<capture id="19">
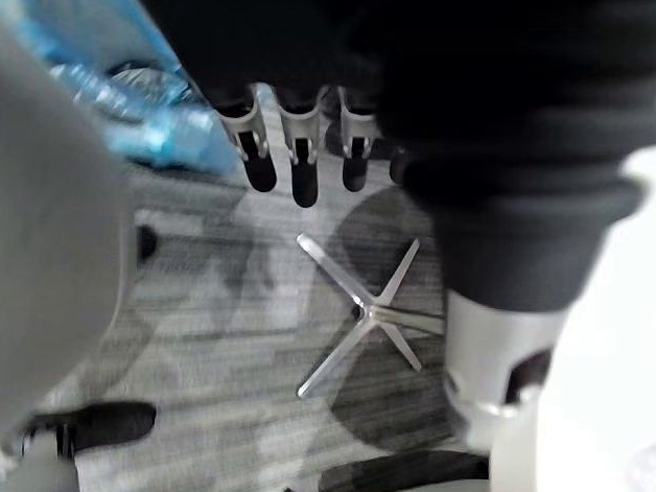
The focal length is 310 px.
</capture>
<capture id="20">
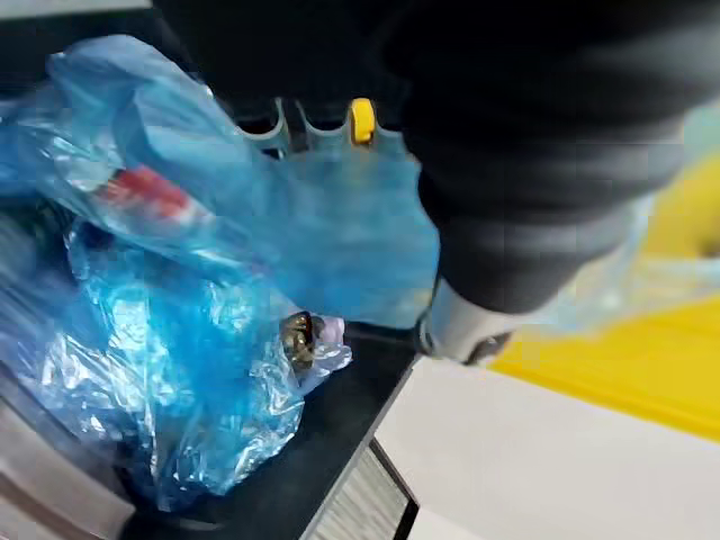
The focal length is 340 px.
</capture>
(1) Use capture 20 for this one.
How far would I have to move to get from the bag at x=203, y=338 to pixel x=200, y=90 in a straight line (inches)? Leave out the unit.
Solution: 7.0
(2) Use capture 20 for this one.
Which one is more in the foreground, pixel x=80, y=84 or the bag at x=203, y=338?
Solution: pixel x=80, y=84
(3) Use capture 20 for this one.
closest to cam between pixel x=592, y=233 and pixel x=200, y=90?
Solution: pixel x=592, y=233
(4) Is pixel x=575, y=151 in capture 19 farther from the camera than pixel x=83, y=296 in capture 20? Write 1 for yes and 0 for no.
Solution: 0
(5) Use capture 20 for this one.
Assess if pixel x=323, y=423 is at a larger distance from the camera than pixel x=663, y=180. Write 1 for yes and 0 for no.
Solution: 1
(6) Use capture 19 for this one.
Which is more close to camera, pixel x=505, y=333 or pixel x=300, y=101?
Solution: pixel x=505, y=333
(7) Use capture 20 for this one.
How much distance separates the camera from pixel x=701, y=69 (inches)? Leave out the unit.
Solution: 1.5
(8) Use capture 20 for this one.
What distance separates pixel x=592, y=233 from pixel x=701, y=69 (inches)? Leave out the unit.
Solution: 1.1
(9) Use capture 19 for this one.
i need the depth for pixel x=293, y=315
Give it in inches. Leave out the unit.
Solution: 26.1
